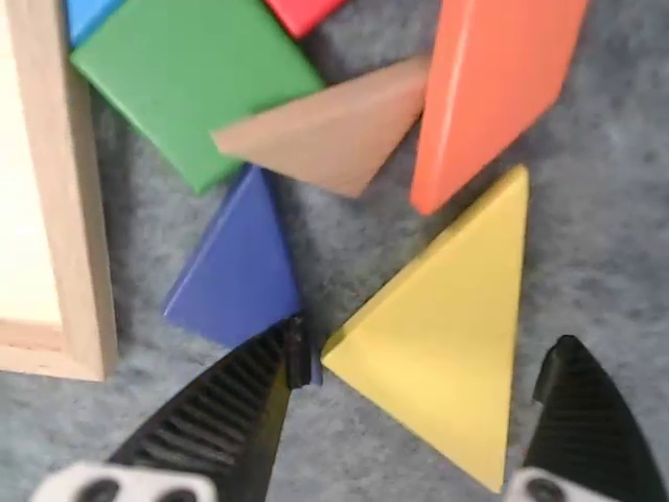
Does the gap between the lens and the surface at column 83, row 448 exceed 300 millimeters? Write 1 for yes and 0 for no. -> 0
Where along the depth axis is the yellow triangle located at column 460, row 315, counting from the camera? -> 117 millimeters
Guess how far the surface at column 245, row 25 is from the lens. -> 90 millimeters
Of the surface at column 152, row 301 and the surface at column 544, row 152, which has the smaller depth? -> the surface at column 544, row 152
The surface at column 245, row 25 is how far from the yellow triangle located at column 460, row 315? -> 80 millimeters
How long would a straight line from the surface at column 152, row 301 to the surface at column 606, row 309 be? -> 120 millimeters
